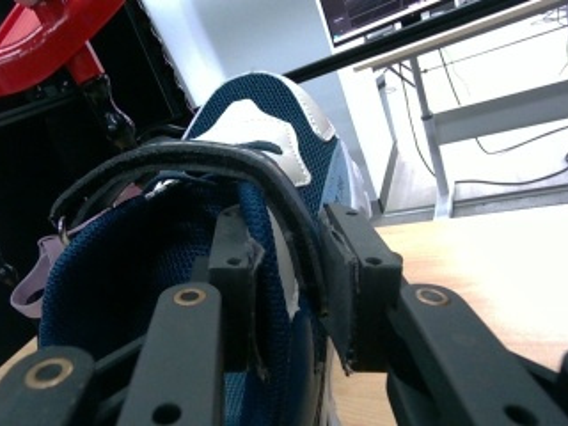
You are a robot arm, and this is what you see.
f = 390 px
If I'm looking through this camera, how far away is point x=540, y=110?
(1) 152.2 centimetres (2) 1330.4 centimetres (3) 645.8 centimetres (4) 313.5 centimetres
(1) 152.2 centimetres
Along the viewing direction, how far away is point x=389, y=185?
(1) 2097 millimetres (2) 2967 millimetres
(1) 2097 millimetres
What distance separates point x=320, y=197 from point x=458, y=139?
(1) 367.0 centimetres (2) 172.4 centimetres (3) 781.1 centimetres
(2) 172.4 centimetres
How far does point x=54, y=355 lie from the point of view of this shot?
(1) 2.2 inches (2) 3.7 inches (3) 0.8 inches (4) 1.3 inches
(1) 2.2 inches
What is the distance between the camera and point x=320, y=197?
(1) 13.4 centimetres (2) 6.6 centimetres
(1) 13.4 centimetres
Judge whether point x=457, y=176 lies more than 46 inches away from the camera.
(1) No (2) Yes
(2) Yes
